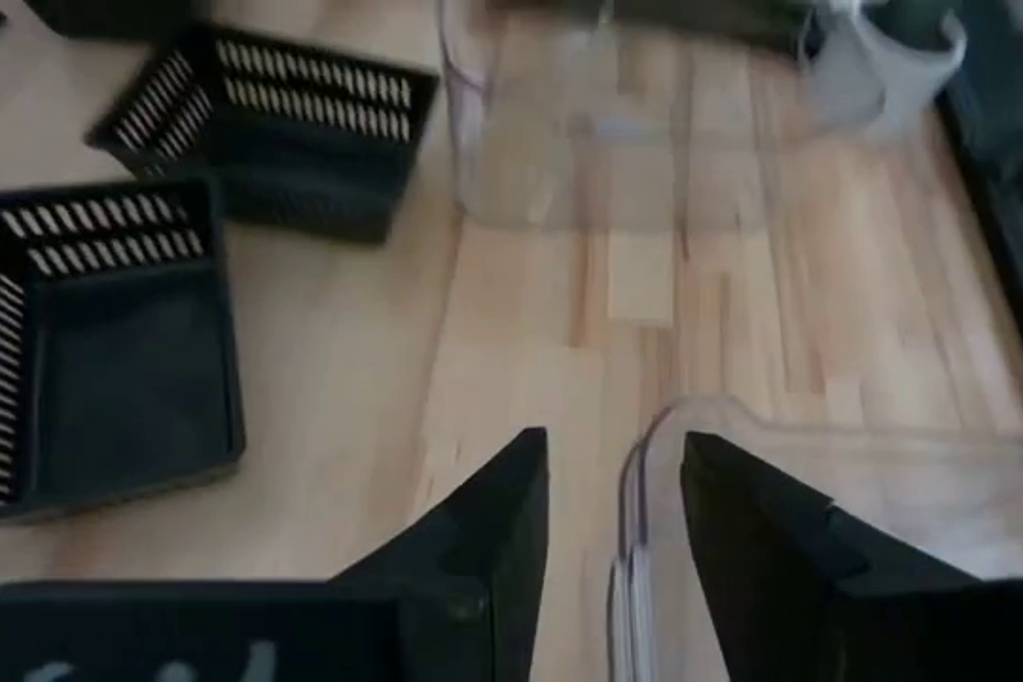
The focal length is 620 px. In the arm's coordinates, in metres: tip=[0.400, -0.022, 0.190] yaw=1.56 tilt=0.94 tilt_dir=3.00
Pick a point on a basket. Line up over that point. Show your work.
Basket: at (103, 423)
Spot straight below the gripper: (508, 620)
Gap right in the picture ≈ -0.195 m
Gap up in the picture ≈ 0.078 m
Picture right, in the arm's axes = (cos(yaw), sin(yaw)) = (cos(1.56), sin(1.56)) = (0.011, 1.000)
Picture up, in the arm's axes = (-sin(yaw), cos(yaw)) = (-1.000, 0.011)
Move = gap right · picture right + gap up · picture up = -0.195 · (0.011, 1.000) + 0.078 · (-1.000, 0.011) = (-0.080, -0.194) m
New position = tip + move = (0.400, -0.022) + (-0.080, -0.194) = (0.320, -0.216) m
Distance to move = √((-0.080)² + (-0.194)²) = 0.210 m
Lined up before the move (within 0.02 m)? 0.210 ≥ 0.02, so no
